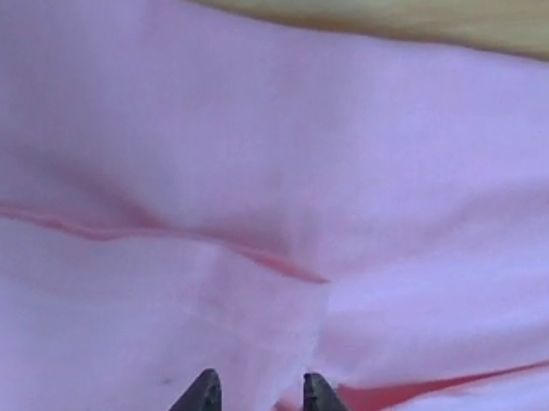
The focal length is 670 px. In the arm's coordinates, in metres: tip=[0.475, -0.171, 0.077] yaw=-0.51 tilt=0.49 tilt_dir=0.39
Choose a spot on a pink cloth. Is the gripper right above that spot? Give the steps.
Pink cloth: pixel (21, 193)
Where the gripper would land: (202, 284)
Error right in the image ≈ -0.046 m
Error up in the image ≈ 0.033 m
Image right, in the arm's axes = (cos(yaw), sin(yaw)) = (cos(-0.51), sin(-0.51)) = (0.873, -0.488)
Image up, in the arm's axes = (-sin(yaw), cos(yaw)) = (0.488, 0.873)
Move = error right * image right + error up * image up = -0.046 * (0.873, -0.488) + 0.033 * (0.488, 0.873) = (-0.024, 0.051) m
New position = tip + move = (0.475, -0.171) + (-0.024, 0.051) = (0.451, -0.120) m
Length of the move = sqrt((-0.024)^2 + 0.051^2) = 0.056 m
Lined up (within 0.02 m)? 0.056 >= 0.02, so no
